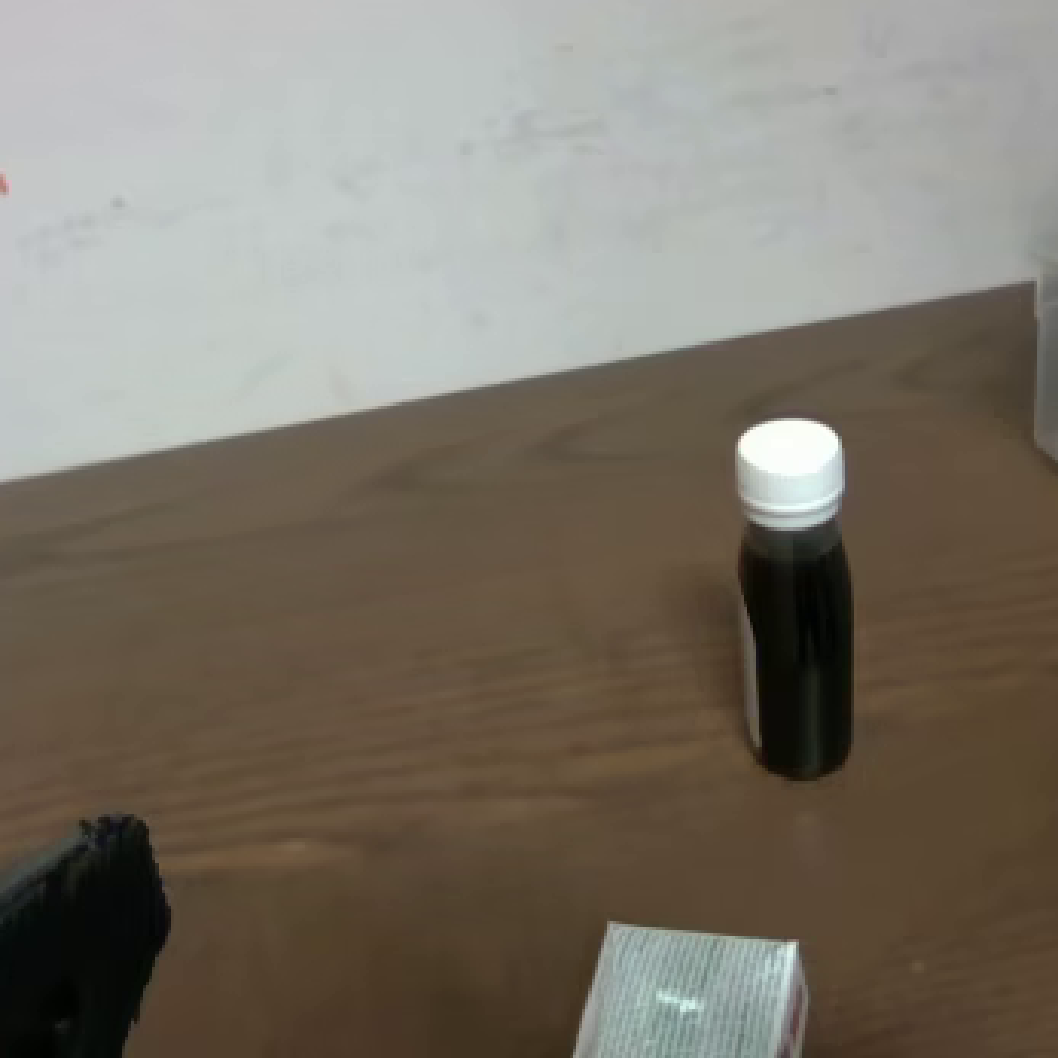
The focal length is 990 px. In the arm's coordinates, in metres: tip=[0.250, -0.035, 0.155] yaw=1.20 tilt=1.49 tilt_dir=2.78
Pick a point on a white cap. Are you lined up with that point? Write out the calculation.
White cap: pixel (791, 449)
Where the gripper would land, going straight down: below the picture
Gap right in the picture ≈ 0.046 m
Gap up in the picture ≈ 0.182 m
Picture right, in the arm's axes = (cos(yaw), sin(yaw)) = (cos(1.20), sin(1.20)) = (0.362, 0.932)
Picture up, in the arm's axes = (-sin(yaw), cos(yaw)) = (-0.932, 0.362)
Move = gap right × picture right + gap up × picture up = 0.046 × (0.362, 0.932) + 0.182 × (-0.932, 0.362) = (-0.153, 0.109) m
New position = tip + move = (0.250, -0.035) + (-0.153, 0.109) = (0.097, 0.074) m
Length of the move = √((-0.153)² + 0.109²) = 0.188 m
Lined up (within 0.02 m)? 0.188 ≥ 0.02, so no
